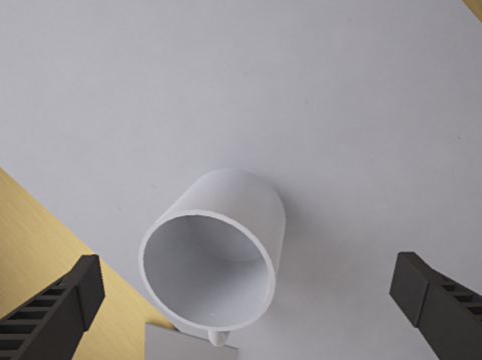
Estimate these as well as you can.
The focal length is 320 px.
Does pointing the jaws straight at the tile located at (185, 358) require an upward or a downward shift in the gripper camera image?
Options: up | down
Answer: down
Is it a move to the right to line the TCP up with the mug located at (215, 253)?
Options: No | Yes
Answer: No
How do I get my jaws over to the point at (360, 276)? Need all three directions.
Options: right 9.7 cm, then up 7.8 cm, then forward 10.6 cm | right 9.7 cm, then down 7.8 cm, then forward 10.6 cm | left 9.7 cm, then up 7.8 cm, then forward 10.6 cm | left 9.7 cm, then down 7.8 cm, then forward 10.6 cm
Answer: right 9.7 cm, then down 7.8 cm, then forward 10.6 cm
